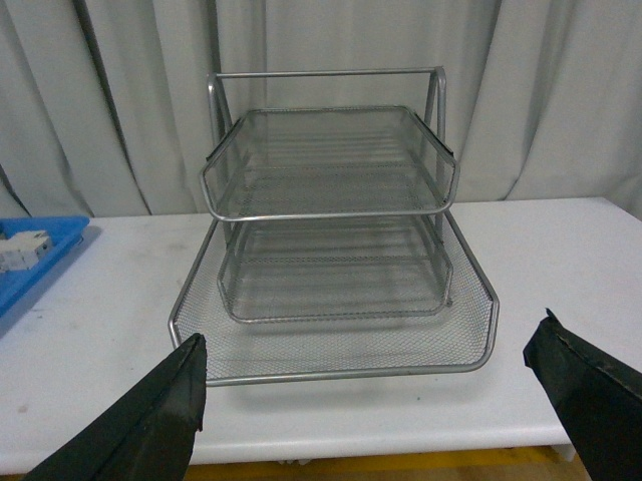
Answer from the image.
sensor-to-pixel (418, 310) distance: 50 cm
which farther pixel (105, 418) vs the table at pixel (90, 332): The table at pixel (90, 332)
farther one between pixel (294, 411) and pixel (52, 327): Pixel (52, 327)
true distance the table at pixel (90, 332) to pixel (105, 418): 49 cm
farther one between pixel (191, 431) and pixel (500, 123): Pixel (500, 123)
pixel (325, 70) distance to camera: 60 cm
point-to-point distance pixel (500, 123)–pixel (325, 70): 31 cm
